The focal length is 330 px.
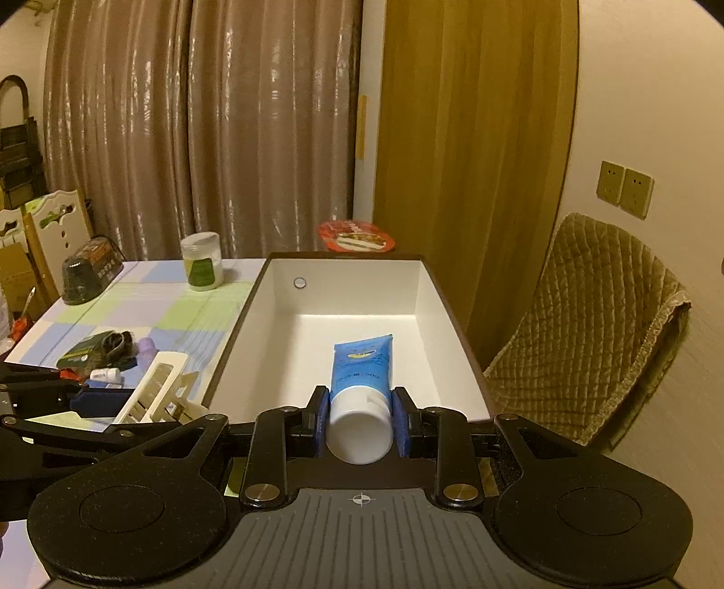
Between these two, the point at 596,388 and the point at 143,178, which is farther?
the point at 143,178

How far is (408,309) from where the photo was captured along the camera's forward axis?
22.79 inches

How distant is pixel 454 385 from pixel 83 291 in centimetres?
75.9

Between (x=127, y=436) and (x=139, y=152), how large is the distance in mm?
1746

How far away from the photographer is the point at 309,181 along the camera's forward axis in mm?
1495

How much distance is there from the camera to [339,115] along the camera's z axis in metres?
1.308

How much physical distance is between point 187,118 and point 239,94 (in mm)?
274

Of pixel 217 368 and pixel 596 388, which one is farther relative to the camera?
pixel 596 388

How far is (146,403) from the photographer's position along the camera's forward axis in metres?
0.182

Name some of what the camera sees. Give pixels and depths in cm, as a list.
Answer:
- blue tube (362, 363): 15.1 cm
- quilted chair (588, 326): 58.8 cm

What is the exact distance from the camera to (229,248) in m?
1.654

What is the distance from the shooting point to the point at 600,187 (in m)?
0.595

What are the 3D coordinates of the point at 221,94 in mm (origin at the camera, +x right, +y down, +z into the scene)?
(-646, -1017, 1237)

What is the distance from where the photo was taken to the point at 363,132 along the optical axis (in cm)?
97.5

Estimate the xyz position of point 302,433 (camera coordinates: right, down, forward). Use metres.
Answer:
(-0.017, 0.036, 0.096)

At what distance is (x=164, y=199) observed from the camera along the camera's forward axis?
146.5 cm

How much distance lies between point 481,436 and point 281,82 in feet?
5.292

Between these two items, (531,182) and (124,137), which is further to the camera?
(124,137)
